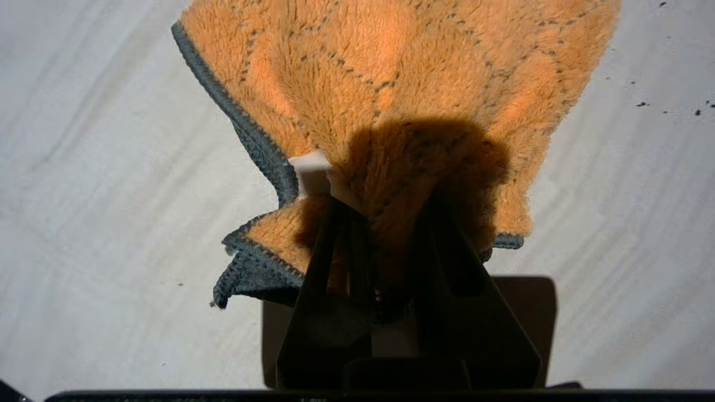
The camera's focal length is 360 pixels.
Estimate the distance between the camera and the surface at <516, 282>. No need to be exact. 14 cm.
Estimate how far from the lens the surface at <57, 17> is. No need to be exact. 15 cm.
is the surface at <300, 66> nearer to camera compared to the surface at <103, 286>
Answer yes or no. Yes.
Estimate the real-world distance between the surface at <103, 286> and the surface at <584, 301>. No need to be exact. 20 cm.
